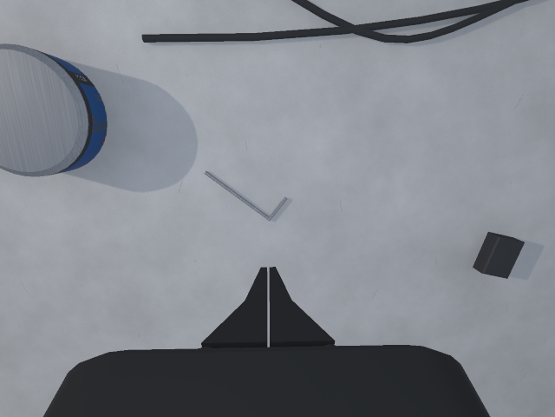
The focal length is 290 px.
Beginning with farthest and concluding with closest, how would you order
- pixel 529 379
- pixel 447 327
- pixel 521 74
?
pixel 529 379 → pixel 447 327 → pixel 521 74

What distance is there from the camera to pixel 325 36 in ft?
0.735

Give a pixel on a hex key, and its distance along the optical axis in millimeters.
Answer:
(245, 201), 251 millimeters

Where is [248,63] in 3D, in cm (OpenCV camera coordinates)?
(-2.2, -11.1, 22.6)

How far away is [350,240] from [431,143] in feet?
0.351

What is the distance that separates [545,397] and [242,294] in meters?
0.364

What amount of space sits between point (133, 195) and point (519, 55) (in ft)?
1.098

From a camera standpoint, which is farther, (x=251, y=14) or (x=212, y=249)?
(x=212, y=249)

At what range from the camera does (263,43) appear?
0.223 metres

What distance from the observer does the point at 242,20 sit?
0.715ft

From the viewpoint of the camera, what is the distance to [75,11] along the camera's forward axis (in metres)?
0.211

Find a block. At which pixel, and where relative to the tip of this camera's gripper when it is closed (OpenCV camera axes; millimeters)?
[498, 254], offset (203, 13, 131)

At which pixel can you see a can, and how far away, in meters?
(47,114), 0.195 meters

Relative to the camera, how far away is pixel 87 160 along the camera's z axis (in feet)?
0.740

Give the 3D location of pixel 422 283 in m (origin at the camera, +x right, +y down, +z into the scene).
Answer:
(0.141, 0.073, 0.285)

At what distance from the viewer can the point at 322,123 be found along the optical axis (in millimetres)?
240

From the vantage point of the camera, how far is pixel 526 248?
0.281 metres

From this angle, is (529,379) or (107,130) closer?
(107,130)

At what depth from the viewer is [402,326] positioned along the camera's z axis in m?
0.296

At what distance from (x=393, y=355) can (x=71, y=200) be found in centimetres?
26.7
